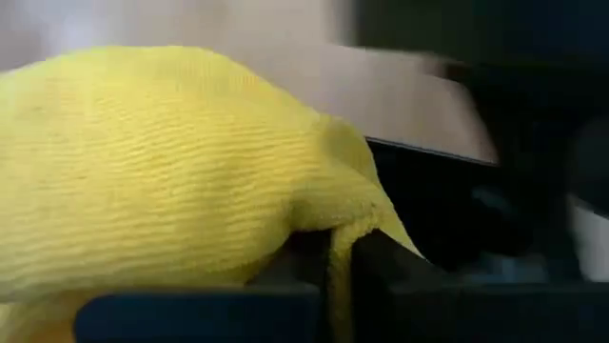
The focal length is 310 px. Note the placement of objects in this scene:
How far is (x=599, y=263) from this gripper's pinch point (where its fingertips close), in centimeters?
11.1

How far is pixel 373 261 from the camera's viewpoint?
0.068 meters

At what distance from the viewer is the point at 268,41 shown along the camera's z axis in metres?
0.166

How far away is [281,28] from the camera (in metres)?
0.171

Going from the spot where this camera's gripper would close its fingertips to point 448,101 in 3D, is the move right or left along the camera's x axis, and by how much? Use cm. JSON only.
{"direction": "right", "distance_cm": 6.2}

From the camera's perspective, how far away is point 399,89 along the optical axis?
6.15 inches

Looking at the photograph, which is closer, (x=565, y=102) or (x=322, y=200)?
(x=322, y=200)

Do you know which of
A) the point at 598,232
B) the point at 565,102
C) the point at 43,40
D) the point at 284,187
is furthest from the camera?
the point at 43,40

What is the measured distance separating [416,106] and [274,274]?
0.401 feet

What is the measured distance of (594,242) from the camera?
12.5 cm

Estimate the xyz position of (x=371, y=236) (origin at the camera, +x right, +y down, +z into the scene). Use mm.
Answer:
(18, 17, 80)

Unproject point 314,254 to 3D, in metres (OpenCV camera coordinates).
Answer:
(0.002, 0.019, 0.070)

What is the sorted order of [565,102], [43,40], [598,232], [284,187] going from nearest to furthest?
[284,187], [565,102], [598,232], [43,40]

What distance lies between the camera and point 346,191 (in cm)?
8.2

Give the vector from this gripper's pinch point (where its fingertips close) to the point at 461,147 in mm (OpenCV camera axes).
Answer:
(61, -30, 30)

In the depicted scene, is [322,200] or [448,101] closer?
[322,200]

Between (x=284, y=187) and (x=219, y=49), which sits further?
(x=219, y=49)

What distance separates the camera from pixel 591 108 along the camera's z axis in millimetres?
99

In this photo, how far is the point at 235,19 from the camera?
0.172m

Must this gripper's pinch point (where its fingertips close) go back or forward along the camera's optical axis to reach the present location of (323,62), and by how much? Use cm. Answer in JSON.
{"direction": "forward", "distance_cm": 5.2}

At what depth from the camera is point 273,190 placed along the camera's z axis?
8.0 cm

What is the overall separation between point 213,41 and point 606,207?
7.27 inches

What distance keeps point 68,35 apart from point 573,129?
23.1 cm

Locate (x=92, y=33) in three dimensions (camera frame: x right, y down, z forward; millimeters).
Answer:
(-112, -73, 160)

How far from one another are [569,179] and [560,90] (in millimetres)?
34

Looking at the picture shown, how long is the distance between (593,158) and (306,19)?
146mm

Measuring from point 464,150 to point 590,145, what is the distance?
0.043 m
